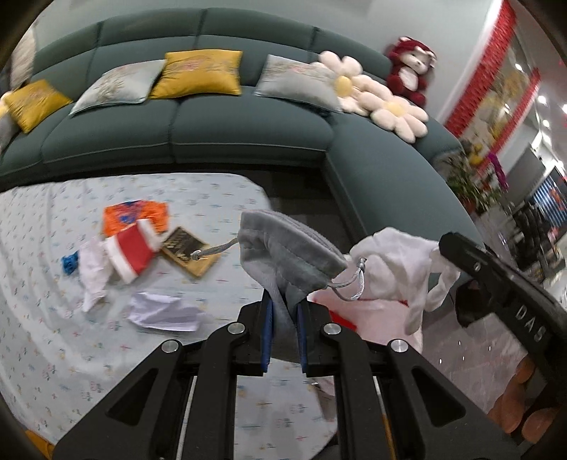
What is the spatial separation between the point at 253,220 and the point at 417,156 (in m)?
1.288

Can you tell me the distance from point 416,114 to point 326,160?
0.893 m

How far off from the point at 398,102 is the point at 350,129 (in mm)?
686

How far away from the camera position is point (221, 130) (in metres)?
0.750

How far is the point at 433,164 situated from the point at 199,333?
1550 millimetres

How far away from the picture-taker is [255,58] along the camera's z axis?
968 millimetres

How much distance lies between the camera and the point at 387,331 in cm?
40.3

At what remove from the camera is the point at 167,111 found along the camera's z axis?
70.2 cm

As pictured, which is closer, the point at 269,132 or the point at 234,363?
the point at 234,363

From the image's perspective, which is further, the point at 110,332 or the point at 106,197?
the point at 106,197

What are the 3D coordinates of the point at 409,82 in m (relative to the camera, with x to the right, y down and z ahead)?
(1.002, -1.180, 1.228)

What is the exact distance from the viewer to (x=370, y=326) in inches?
17.90

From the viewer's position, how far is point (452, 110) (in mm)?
1155

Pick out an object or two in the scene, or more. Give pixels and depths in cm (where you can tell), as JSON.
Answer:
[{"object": "gold-and-black box", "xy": [184, 251], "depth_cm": 32.2}, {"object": "orange wrapper", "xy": [135, 216]}, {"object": "floral tablecloth", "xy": [43, 336]}, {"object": "red-and-white packet", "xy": [131, 255], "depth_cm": 26.7}, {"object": "blue scrap", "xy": [69, 264]}, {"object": "bag", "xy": [369, 318], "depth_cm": 45.8}]

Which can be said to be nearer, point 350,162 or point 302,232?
point 302,232

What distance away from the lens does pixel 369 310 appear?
17.91 inches

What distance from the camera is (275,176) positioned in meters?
1.204

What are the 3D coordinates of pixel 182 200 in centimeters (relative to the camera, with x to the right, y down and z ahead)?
(-20.1, -5.8, 39.6)
